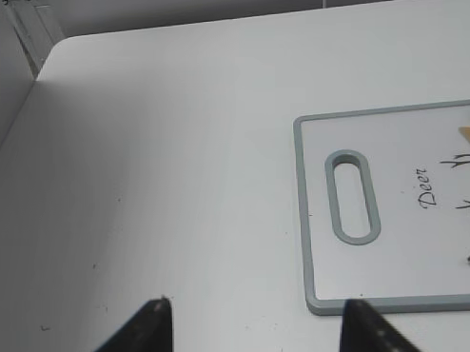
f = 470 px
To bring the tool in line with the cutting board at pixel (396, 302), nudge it right.
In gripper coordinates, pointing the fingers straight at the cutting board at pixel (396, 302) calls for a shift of 10.9 centimeters right and 11.8 centimeters down.
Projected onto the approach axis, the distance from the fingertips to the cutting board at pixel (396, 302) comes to 20.1 centimeters.
